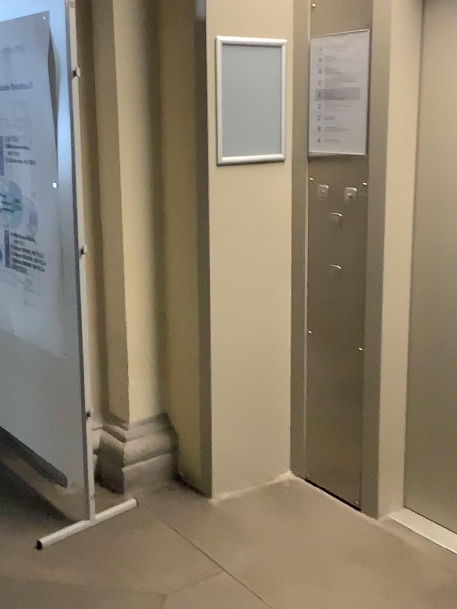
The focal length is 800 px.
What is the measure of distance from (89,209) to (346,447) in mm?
1389

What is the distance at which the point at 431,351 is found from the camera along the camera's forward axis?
114 inches

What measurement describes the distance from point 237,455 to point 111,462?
51 cm

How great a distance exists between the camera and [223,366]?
3.11 meters

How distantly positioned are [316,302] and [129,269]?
2.53 feet

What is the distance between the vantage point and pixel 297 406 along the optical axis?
3.32 m

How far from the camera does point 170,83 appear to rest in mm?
2986

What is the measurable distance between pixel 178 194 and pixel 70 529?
1.31 meters

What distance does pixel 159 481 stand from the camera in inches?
131

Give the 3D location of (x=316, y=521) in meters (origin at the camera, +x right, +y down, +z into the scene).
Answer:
(0.33, 0.81, 3.02)

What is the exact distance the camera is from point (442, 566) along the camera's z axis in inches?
107

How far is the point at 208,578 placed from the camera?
8.77 ft

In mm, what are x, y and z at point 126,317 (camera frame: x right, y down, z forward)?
(-424, 54, 3317)

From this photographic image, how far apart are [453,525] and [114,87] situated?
2.09 metres

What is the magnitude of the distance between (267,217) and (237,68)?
0.57 m

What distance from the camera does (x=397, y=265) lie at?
9.29 ft

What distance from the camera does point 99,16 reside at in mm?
3024

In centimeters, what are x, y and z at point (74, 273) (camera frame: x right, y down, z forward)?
(-56, -12, 290)
